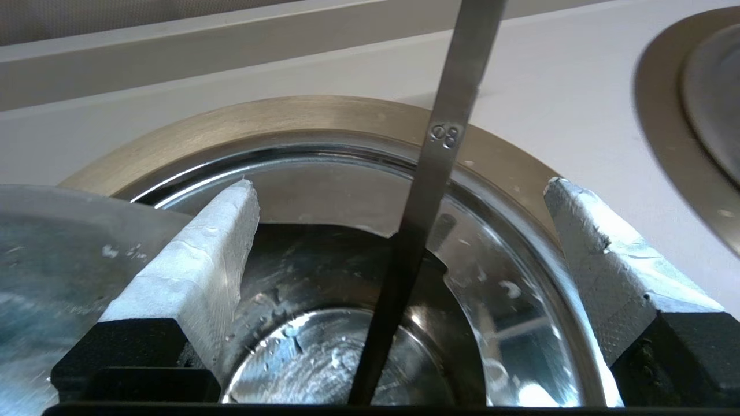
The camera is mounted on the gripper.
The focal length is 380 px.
<question>Along the viewing direction, how far away is the stainless lid at pixel <57, 271>? Round it. Answer in a sentence.</question>
<answer>Along the camera's viewing axis, the stainless lid at pixel <57, 271> is 12 centimeters out.</answer>
<question>Depth of the spot at pixel <543, 388> from the viewer? Round it. Answer in a sentence.</question>
<answer>By my estimate, the spot at pixel <543, 388> is 14 centimeters from the camera.</answer>
<question>Can you tell how far the spot at pixel <435, 288> is from the camera? Round it. Answer in a sentence.</question>
<answer>Relative to the camera, the spot at pixel <435, 288> sits at a depth of 16 centimeters.</answer>
<question>The spot at pixel <278, 126> and the spot at pixel <270, 279>: which is further from the camera? Answer in a sentence.</question>
<answer>Between the spot at pixel <278, 126> and the spot at pixel <270, 279>, the greater distance from the camera belongs to the spot at pixel <278, 126>.</answer>
<question>If you stretched a string from the stainless lid at pixel <57, 271> straight to the spot at pixel <270, 279>, how long would it be? Round it. Answer in a sentence.</question>
<answer>The real-world distance between the stainless lid at pixel <57, 271> and the spot at pixel <270, 279> is approximately 7 centimeters.</answer>
<question>depth of the spot at pixel <293, 122>
Round it. Answer in a sentence.</question>
<answer>The spot at pixel <293, 122> lies at roughly 21 centimeters from the camera.</answer>
<question>If I'm looking through this camera, how far away is the spot at pixel <292, 178>? Round it. Answer in a sentence.</question>
<answer>Measured from the camera, the spot at pixel <292, 178> is 19 centimeters away.</answer>
